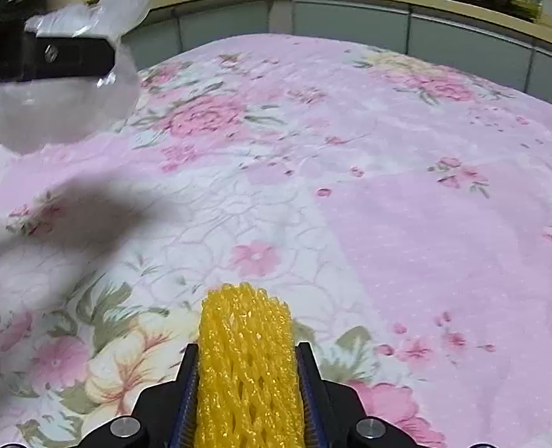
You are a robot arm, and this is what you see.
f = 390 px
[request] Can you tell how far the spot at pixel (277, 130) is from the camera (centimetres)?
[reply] 29.6 centimetres
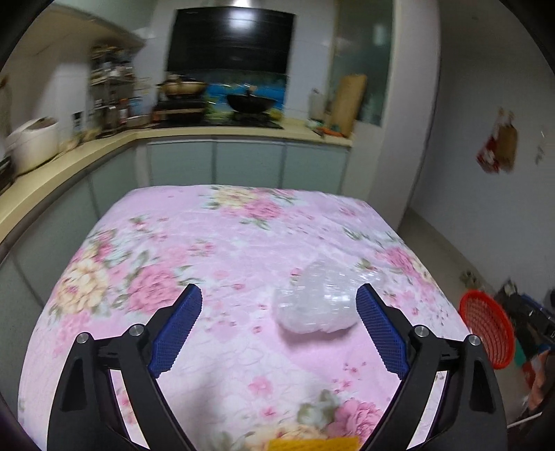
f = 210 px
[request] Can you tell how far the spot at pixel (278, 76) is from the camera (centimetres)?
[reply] 127.1 centimetres
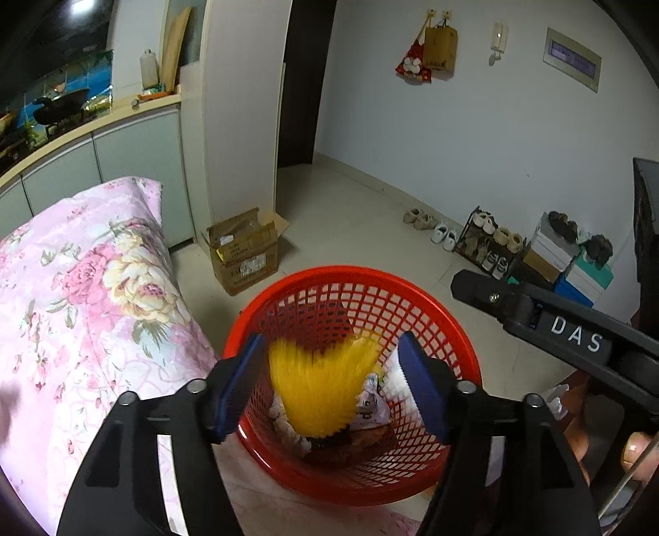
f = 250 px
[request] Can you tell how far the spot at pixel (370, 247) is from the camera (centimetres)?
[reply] 139.8 centimetres
